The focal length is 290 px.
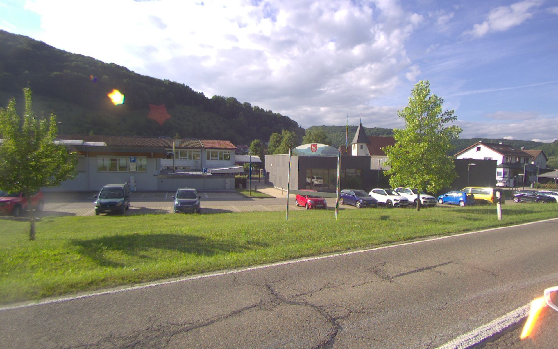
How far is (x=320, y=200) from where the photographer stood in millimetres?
22816

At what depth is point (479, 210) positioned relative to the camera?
1561cm

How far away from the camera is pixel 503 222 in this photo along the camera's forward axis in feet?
33.1

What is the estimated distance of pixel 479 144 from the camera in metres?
71.0

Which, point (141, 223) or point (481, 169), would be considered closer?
point (141, 223)

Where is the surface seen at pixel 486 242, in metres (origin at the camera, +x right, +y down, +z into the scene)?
(4.80, 1.48, 6.70)

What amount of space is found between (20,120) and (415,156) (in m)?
18.4

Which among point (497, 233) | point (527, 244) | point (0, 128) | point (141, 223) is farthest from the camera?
point (141, 223)

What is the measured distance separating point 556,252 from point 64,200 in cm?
2956

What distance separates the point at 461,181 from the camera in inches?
1840

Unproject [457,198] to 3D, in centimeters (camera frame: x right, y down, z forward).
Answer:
(1836, 222, 2987)

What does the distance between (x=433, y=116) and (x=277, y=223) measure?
12188mm

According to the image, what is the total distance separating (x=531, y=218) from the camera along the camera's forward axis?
11044 mm

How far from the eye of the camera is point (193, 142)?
5376cm

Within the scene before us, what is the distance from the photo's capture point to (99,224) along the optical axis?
13.7m

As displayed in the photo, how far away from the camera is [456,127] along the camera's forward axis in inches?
640

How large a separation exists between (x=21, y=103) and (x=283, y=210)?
14.1m

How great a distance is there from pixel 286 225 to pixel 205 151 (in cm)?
4467

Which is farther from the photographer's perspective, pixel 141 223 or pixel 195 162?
pixel 195 162

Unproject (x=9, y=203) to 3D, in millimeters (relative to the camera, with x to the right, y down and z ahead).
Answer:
(-15438, 1474, 16269)

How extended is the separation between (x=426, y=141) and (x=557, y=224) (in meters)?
8.35

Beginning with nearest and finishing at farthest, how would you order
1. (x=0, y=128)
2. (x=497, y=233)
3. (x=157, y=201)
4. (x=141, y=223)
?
(x=497, y=233)
(x=0, y=128)
(x=141, y=223)
(x=157, y=201)

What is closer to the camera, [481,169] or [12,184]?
[12,184]
